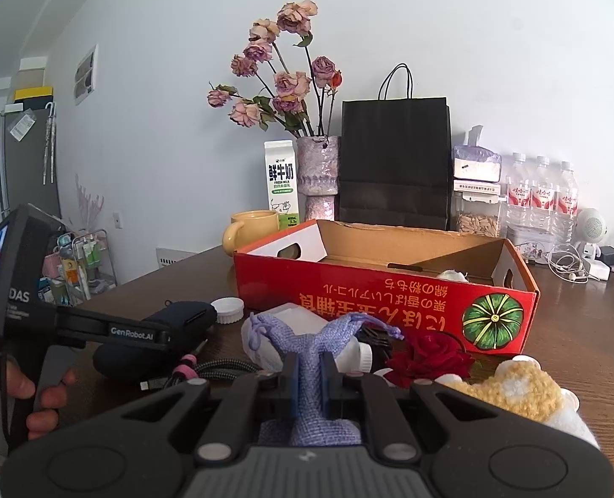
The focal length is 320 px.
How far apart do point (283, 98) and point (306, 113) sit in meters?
0.075

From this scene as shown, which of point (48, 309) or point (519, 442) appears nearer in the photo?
point (519, 442)

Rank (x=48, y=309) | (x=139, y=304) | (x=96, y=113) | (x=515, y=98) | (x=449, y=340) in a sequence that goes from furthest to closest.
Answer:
(x=96, y=113), (x=515, y=98), (x=139, y=304), (x=449, y=340), (x=48, y=309)

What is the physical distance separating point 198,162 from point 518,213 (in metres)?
1.043

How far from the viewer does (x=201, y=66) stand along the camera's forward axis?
3.273 ft

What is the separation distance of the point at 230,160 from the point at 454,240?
0.806 m

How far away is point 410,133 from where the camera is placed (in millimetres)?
627

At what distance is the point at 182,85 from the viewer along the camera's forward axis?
3.493 feet

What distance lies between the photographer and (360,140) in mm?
693

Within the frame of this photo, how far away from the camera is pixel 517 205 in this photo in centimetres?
58.5

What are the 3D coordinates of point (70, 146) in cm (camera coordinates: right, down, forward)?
(-174.4, -82.4, 176.9)

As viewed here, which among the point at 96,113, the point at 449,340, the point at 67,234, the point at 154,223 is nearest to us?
the point at 449,340

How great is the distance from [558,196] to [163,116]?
1391 mm

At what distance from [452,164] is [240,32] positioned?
0.831 m

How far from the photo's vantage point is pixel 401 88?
0.690 meters

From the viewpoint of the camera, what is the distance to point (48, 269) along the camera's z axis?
1733 millimetres

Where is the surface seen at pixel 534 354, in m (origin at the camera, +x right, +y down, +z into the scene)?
(0.231, 0.099, 0.245)

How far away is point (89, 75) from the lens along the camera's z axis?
4.713 feet

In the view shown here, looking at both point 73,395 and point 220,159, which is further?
point 220,159

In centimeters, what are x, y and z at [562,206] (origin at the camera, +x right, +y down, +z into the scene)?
(56.6, -11.6, 52.8)

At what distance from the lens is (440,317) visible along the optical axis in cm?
26.7

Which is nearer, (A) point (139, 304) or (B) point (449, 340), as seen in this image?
(B) point (449, 340)

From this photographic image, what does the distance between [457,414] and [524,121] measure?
0.766m
